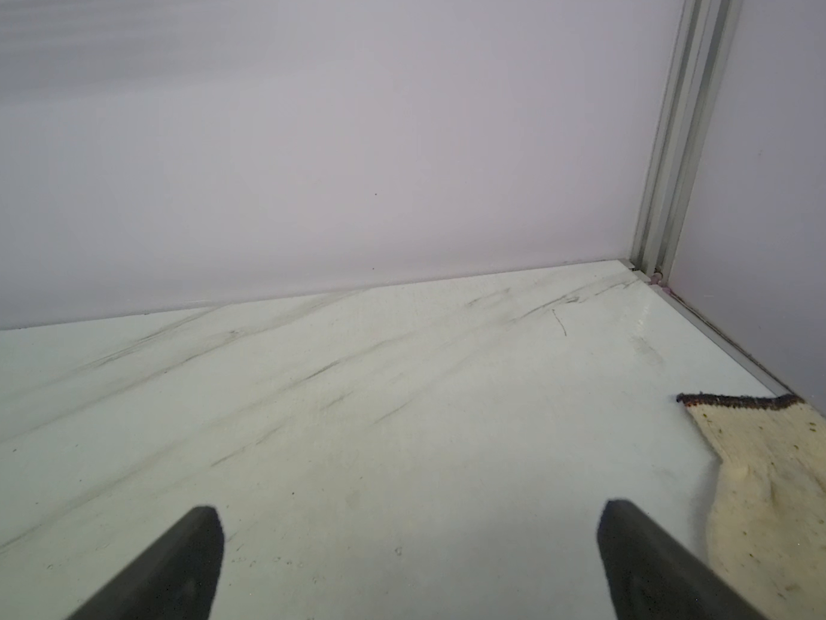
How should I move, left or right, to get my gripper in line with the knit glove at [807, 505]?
The knit glove at [807, 505]? right.
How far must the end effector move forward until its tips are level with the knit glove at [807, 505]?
Still 7.5 cm.
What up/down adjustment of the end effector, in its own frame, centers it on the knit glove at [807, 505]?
The gripper should go 8.9 cm down.
